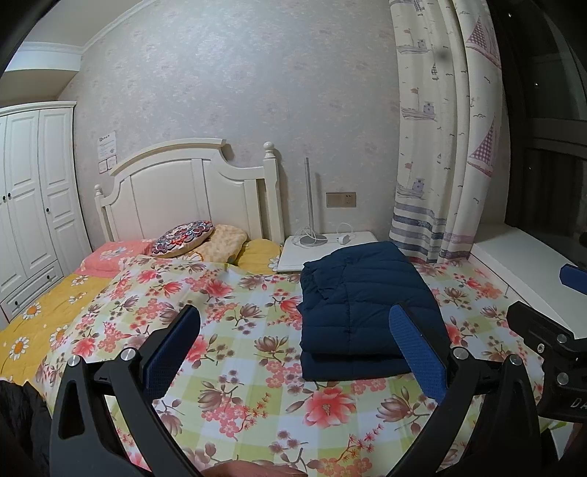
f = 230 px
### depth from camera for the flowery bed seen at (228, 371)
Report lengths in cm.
35.1

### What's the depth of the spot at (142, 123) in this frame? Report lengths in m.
1.164

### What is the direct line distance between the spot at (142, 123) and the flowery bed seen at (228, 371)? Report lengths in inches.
65.0

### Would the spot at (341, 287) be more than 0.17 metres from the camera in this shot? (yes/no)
Yes.

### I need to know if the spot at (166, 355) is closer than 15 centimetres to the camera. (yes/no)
Yes.

